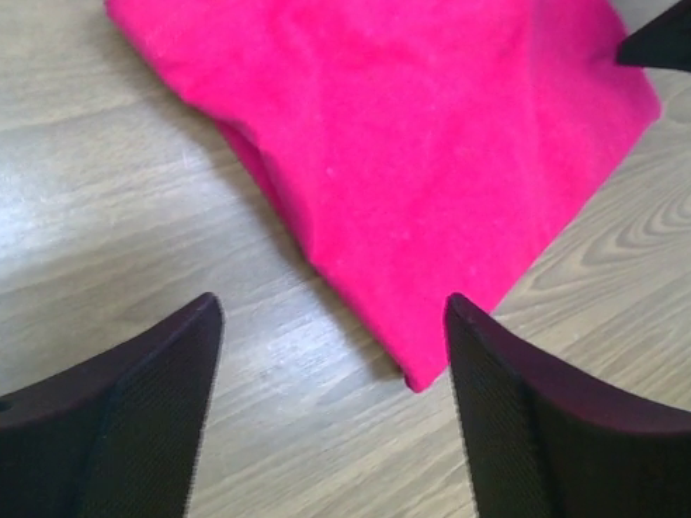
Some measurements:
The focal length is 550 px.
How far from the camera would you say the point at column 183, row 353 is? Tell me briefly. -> Depth: 11.8 cm.
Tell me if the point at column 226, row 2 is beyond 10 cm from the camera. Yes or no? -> yes
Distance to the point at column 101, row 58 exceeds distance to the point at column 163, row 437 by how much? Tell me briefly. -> Around 10.4 cm deeper.
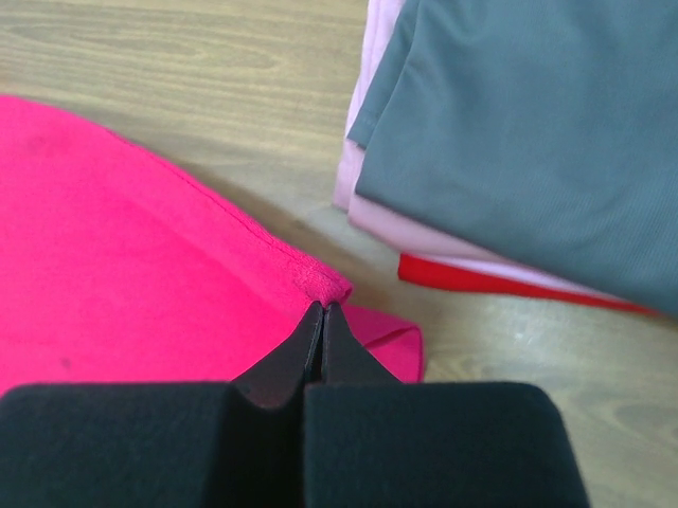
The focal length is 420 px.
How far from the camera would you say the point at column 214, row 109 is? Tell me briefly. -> Depth: 30.0 cm.
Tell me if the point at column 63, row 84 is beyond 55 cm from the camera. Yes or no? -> no
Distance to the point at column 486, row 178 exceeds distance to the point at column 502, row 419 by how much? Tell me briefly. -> Around 15.8 cm deeper.
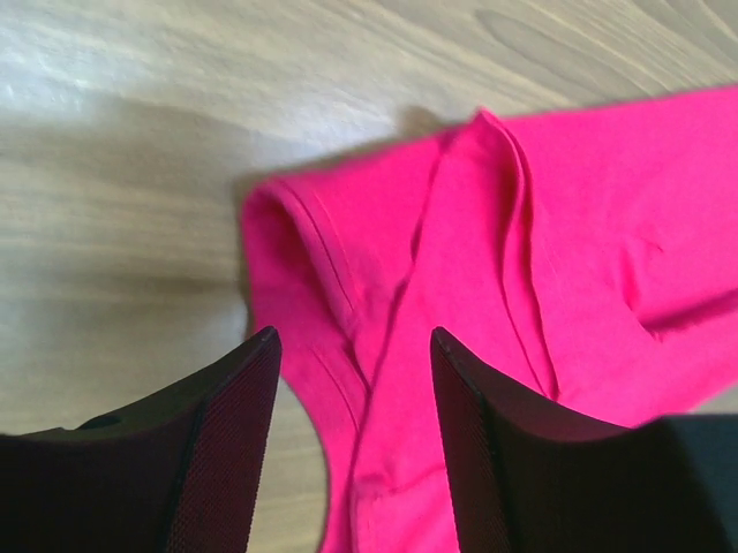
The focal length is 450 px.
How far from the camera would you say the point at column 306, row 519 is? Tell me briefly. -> Depth: 21.9 cm.
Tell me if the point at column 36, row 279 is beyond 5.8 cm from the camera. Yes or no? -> yes
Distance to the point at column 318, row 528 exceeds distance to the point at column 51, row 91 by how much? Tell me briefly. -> Around 9.4 cm deeper.
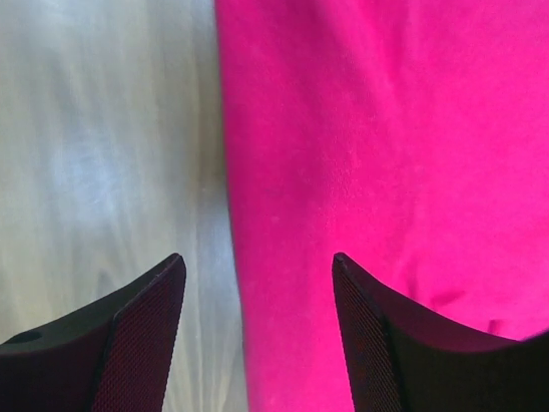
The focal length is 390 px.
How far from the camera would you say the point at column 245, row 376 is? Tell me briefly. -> Depth: 22.6 cm.
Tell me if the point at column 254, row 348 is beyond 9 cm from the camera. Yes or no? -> yes
